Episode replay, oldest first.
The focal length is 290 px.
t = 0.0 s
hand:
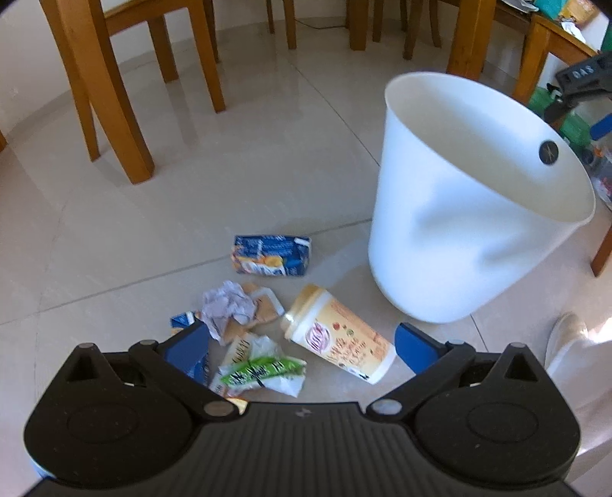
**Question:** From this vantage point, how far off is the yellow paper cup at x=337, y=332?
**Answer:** It's about 0.281 metres away.

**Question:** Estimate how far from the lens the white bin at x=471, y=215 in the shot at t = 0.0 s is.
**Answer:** 0.171 metres or so.

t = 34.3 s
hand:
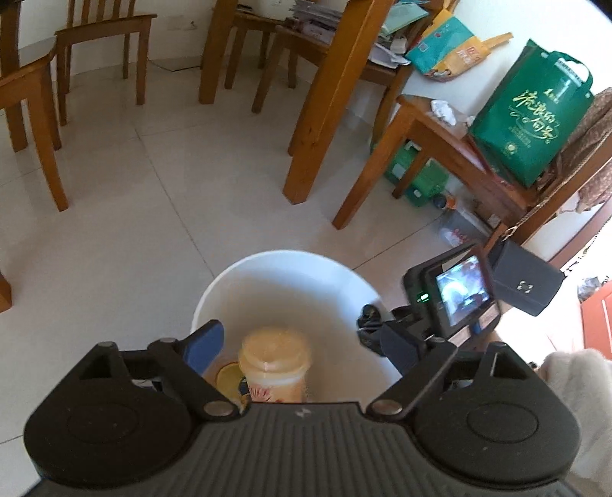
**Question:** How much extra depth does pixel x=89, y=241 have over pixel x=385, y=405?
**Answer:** Around 0.461 metres, I think.

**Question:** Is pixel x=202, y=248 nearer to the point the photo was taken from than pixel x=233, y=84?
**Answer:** yes

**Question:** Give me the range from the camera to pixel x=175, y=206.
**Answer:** 0.663 metres.

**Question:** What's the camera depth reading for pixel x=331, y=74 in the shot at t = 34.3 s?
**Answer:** About 0.548 metres from the camera.

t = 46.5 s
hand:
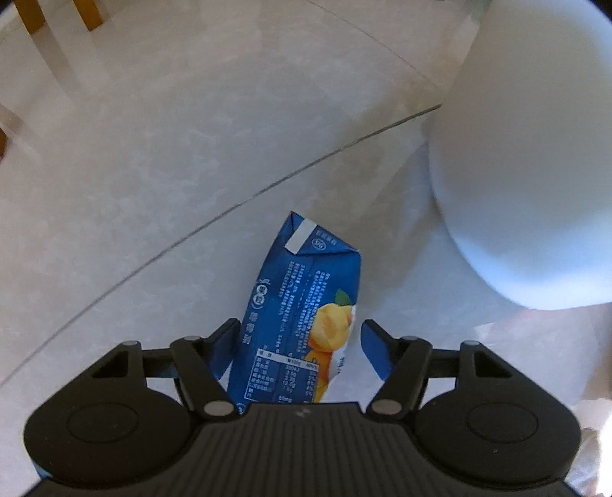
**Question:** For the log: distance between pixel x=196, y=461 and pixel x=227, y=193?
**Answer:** My estimate is 0.220 metres.

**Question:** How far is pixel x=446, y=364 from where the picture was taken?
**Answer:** Pixel x=446, y=364 sits about 0.085 metres away.

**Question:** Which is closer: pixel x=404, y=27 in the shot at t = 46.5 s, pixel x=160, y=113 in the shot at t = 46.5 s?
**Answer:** It's pixel x=160, y=113 in the shot at t = 46.5 s.

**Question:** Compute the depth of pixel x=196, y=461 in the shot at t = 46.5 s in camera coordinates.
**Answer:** 0.041 metres from the camera.

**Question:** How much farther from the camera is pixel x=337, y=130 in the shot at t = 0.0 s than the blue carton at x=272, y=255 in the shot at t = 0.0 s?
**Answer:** Depth difference is 0.214 metres.

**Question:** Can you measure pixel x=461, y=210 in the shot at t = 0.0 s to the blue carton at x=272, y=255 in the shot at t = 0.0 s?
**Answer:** Just about 0.254 metres.

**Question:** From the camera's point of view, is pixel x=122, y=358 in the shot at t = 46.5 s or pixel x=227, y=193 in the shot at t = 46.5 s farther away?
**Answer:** Pixel x=227, y=193 in the shot at t = 46.5 s is the more distant one.

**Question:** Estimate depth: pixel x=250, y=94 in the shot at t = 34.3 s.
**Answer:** It's about 1.187 metres away.

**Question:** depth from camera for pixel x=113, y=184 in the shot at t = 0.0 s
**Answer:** Close to 0.537 metres.

